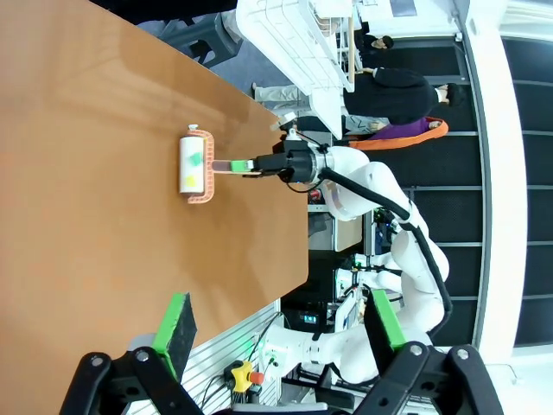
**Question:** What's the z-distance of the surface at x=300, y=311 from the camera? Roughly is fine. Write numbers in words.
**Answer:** two hundred twenty-two centimetres

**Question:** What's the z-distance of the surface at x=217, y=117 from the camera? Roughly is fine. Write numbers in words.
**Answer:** sixty-five centimetres

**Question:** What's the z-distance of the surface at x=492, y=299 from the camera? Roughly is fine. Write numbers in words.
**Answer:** two hundred ninety-one centimetres

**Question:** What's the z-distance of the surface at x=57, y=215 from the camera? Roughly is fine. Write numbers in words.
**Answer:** thirty-two centimetres

